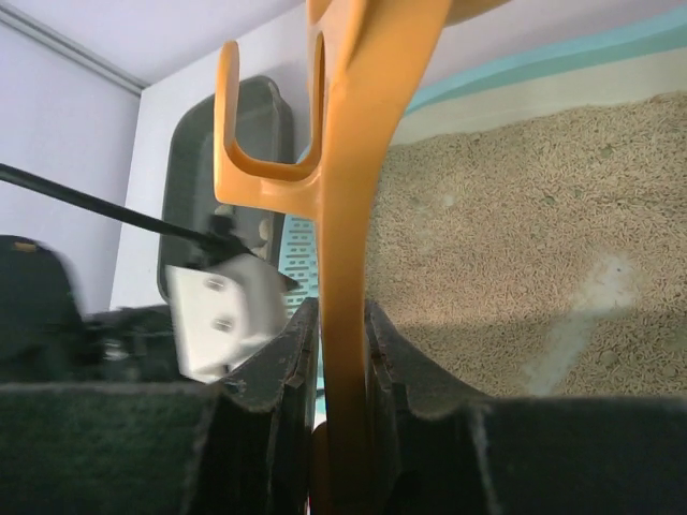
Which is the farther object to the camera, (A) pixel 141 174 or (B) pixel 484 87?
(A) pixel 141 174

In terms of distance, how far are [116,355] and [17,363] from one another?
5.8cm

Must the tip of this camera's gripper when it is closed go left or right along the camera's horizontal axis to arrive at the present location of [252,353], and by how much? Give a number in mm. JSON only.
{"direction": "left", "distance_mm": 40}

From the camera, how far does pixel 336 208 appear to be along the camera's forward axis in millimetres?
83

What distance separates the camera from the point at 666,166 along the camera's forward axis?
1.225 feet

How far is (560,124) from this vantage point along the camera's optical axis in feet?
1.41

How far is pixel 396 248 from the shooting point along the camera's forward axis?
51.4cm

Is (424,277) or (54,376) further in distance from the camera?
(424,277)

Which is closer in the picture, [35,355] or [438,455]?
[438,455]

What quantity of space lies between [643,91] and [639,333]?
22.7cm

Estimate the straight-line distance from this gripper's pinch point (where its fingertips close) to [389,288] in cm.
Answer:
36.6

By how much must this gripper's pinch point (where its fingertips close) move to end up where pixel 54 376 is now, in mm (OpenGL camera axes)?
(-128, -36, -34)

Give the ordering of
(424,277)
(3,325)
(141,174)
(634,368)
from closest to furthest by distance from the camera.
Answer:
(3,325) → (634,368) → (424,277) → (141,174)

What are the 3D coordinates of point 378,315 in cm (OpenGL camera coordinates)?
(0.9, -1.7, -12.3)

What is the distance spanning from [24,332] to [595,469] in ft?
0.68

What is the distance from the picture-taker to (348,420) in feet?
0.30

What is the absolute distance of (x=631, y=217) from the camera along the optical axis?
0.38 meters

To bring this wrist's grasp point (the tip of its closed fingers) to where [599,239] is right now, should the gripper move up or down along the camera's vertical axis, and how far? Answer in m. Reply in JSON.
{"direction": "up", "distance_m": 0.033}

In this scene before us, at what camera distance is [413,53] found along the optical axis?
7.1 cm

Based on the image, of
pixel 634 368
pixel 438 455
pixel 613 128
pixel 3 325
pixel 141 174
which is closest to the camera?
pixel 438 455

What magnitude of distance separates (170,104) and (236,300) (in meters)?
0.86

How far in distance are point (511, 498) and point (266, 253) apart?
2.004 feet

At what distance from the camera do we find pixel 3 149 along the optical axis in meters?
0.77

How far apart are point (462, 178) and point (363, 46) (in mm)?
437

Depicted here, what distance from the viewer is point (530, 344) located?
1.353ft

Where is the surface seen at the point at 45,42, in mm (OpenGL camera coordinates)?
(-606, 432, -835)

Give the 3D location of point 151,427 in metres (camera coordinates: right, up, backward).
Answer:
(-0.015, -0.013, -0.032)
